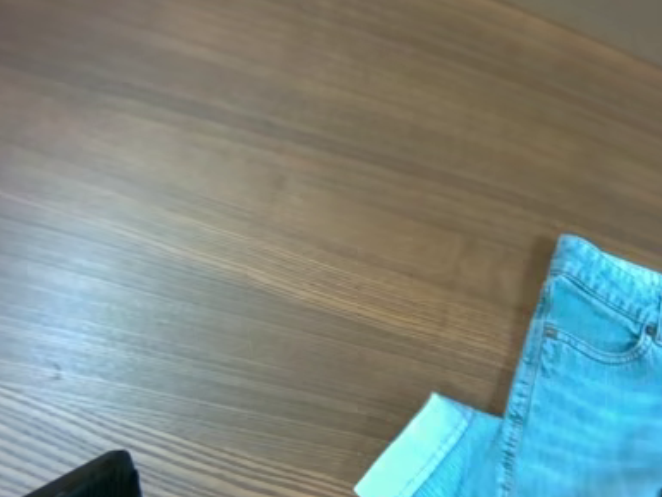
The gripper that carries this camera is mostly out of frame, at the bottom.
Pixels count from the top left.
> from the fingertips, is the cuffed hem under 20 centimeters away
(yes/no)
no
